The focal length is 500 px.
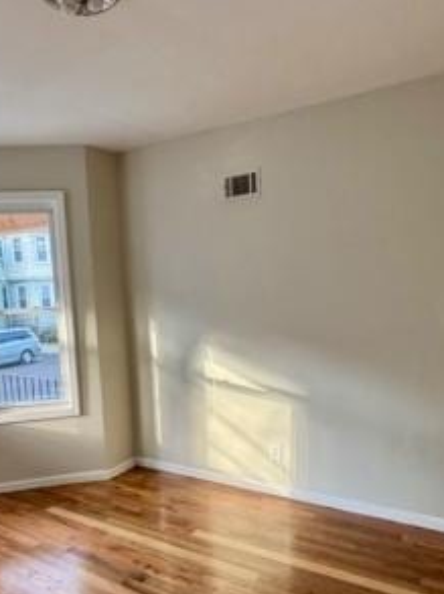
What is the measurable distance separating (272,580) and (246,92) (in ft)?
8.23

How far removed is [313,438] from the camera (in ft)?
10.4

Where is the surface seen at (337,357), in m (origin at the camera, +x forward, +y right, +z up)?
(3.09, 0.68, -0.40)

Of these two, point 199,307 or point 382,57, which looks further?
point 199,307

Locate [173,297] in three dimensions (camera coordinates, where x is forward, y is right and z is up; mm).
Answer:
(3653, -374, -33)

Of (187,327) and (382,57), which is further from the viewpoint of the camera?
(187,327)

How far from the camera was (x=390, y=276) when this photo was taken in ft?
9.63

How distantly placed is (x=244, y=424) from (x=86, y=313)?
1.39 m

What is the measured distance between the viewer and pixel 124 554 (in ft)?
8.29

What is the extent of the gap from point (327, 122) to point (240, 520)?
7.90 feet

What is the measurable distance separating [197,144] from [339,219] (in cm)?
111

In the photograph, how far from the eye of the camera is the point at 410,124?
289 cm

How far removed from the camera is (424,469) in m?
2.85

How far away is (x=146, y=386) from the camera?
3.82 metres

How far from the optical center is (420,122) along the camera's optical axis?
9.39ft

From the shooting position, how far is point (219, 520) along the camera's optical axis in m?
2.95

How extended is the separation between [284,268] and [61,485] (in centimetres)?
225

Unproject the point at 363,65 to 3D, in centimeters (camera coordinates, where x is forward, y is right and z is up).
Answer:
(262, 64, 104)

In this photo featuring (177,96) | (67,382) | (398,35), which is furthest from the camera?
(67,382)

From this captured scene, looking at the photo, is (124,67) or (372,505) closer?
(124,67)

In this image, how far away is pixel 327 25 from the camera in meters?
2.18

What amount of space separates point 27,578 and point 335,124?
2999 millimetres

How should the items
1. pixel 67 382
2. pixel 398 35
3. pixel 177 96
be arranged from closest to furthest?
pixel 398 35 < pixel 177 96 < pixel 67 382
